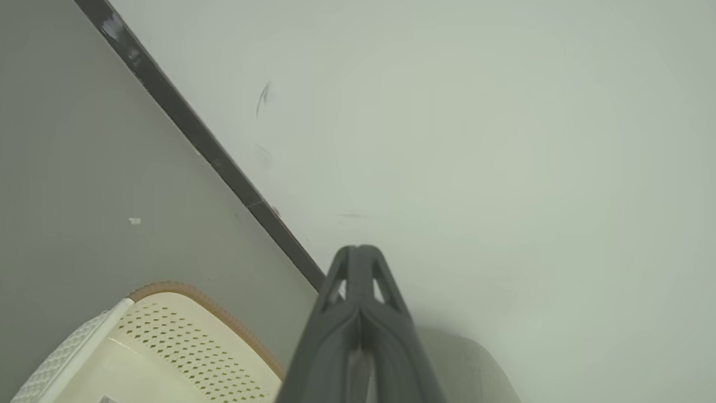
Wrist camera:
front-most of the point at (582, 115), the point at (580, 302): point at (582, 115)
the point at (546, 21)/the point at (275, 229) farther from lens: point at (275, 229)
the point at (645, 386) distance to camera (cm): 71.9
viewer distance to the point at (121, 22) (cm): 63.2
the point at (546, 21) to the point at (582, 115) dist (cm): 13.7
camera range to the point at (595, 234) (cm): 57.5
